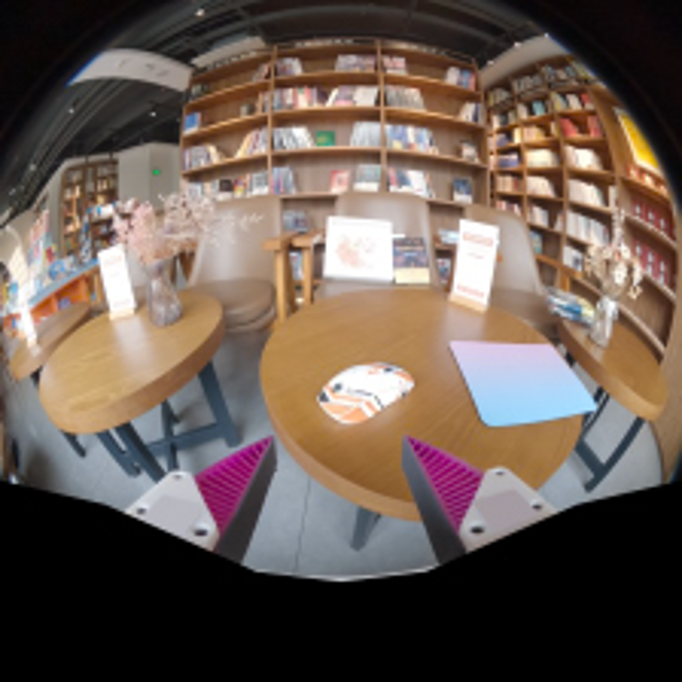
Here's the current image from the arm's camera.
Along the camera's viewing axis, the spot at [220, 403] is 73.0 cm out.
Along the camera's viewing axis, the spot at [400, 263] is 107.1 cm out.
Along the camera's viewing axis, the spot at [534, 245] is 233.0 cm out.
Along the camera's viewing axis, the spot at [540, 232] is 227.5 cm out.
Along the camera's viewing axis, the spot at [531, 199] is 216.5 cm out.
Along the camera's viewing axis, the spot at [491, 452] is 25.1 cm out.
